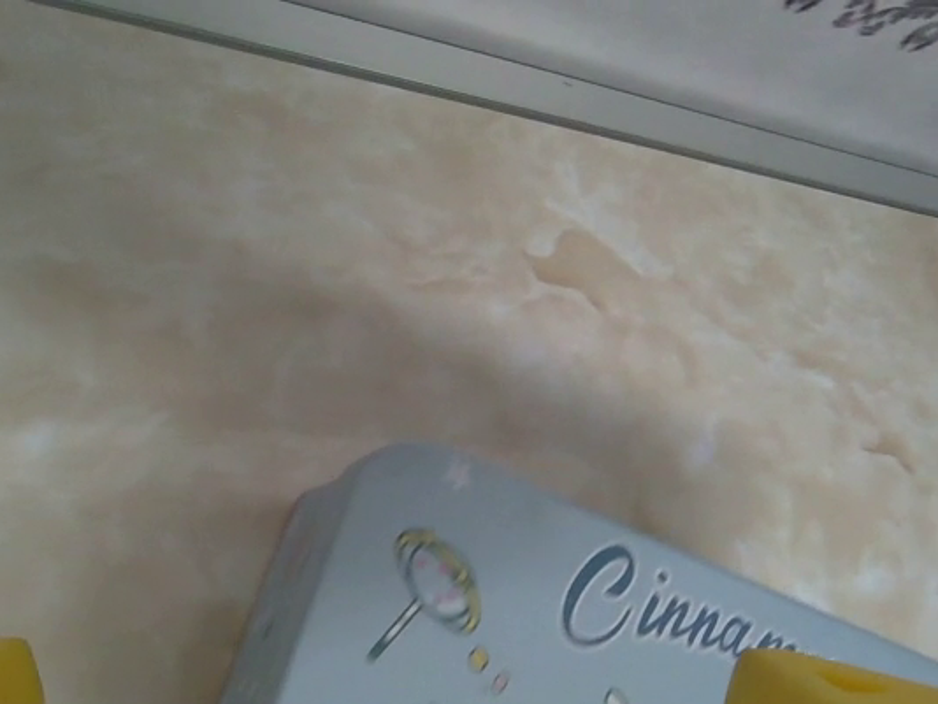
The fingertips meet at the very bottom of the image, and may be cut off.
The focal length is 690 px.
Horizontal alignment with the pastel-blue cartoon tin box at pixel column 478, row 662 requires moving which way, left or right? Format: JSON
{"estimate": "right"}
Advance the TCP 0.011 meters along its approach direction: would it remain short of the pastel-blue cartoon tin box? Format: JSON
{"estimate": true}
